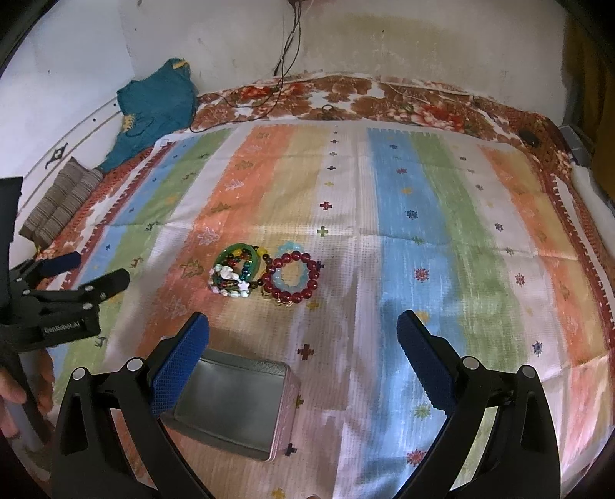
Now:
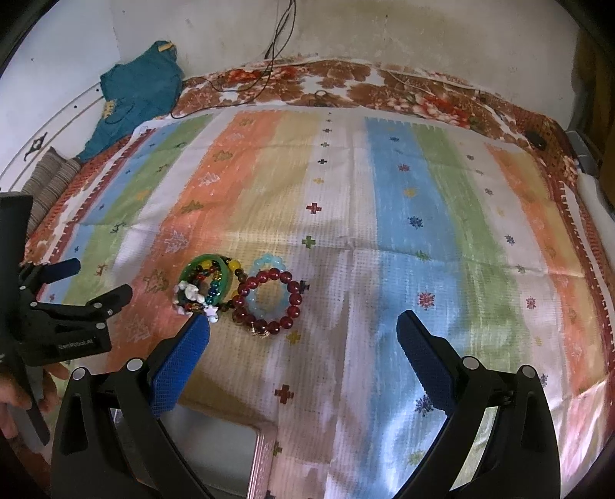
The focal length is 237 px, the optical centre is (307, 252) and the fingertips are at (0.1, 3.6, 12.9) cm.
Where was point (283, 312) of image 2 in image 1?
[303, 285]
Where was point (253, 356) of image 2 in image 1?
[278, 322]
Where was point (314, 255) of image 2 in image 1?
[328, 242]
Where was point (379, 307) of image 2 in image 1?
[382, 279]
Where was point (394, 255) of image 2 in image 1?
[393, 239]
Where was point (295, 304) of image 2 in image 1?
[314, 278]
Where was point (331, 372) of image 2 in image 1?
[344, 330]
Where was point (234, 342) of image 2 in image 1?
[262, 312]
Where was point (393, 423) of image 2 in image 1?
[399, 374]
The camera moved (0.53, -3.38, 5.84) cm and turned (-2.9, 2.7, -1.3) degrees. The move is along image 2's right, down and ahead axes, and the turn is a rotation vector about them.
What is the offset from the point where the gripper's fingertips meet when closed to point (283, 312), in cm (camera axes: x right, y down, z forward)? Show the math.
In image 1: (303, 285)
Lens distortion: small
With the camera's turn undone = (303, 285) rotated by (2.9, -2.7, 1.3) degrees = (291, 273)
Shift in y = 273 − 312 = -39 px
Pixels from centre = 273 − 252 = 21 px
Depth = (focal length × move down − pixels from centre × move ahead) / shift = (237 × (-3.38) − 21 × 5.84) / (-39) = (-801.06 − 122.64) / (-39) = -923.7 / (-39) = 23.7 cm
Right of the camera ≈ -2.5 cm
Down from the camera ≈ 6.2 cm
Offset = (right, down, depth) − fingertips = (-2.5, 6.2, 23.7) − (0.1, 3.6, 12.9) = (-2.6, 2.6, 10.8) cm
Between the fingers? no
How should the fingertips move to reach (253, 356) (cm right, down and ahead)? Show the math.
In image 1: (278, 322)
Lens distortion: too large to triangulate
Estimated depth ≈ 20.8 cm
Right of the camera ≈ -5.2 cm
Down from the camera ≈ 9.9 cm
Offset = (right, down, depth) − fingertips = (-5.2, 9.9, 20.8) − (0.1, 3.6, 12.9) = (-5.3, 6.3, 7.9) cm
Between the fingers? no
